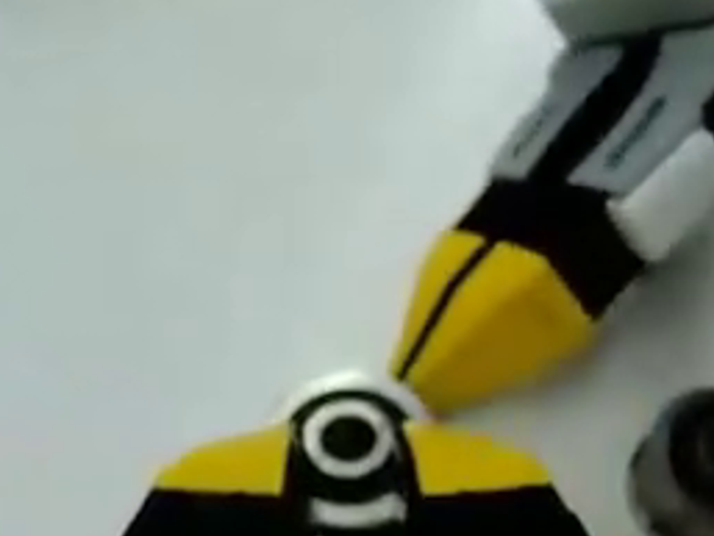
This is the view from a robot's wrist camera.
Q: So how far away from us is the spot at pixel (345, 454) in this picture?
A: About 5.0 in
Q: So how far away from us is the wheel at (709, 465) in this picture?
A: About 4.6 in
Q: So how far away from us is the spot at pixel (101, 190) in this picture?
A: About 8.9 in
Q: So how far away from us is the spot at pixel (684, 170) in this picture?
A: About 4.7 in
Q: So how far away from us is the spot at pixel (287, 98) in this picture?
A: About 10.7 in
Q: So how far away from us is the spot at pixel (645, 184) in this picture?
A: About 4.7 in
